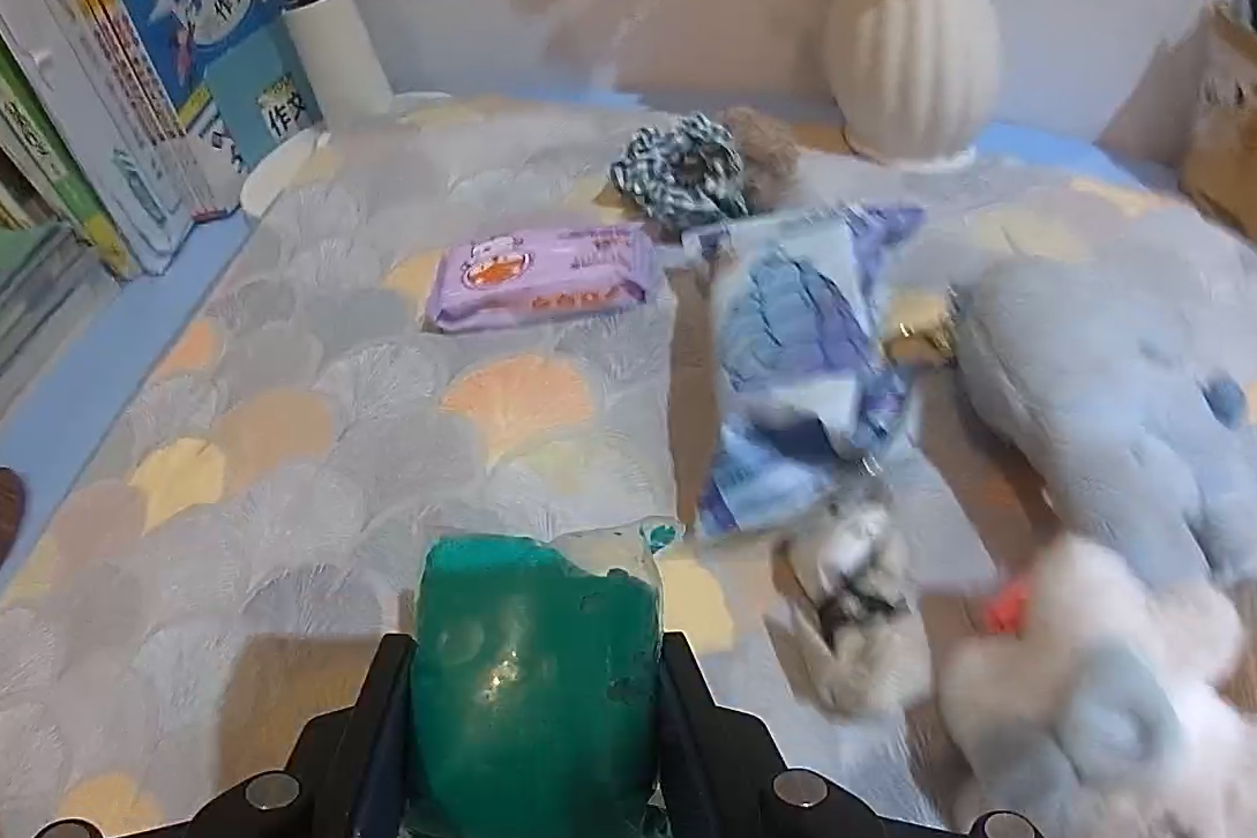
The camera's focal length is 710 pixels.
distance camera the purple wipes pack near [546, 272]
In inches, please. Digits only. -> 10.2
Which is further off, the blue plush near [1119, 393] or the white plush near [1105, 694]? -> blue plush
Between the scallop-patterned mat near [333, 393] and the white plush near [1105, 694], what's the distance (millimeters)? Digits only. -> 268
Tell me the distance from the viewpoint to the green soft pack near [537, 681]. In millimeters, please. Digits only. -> 91
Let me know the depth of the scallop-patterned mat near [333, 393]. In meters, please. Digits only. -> 0.275
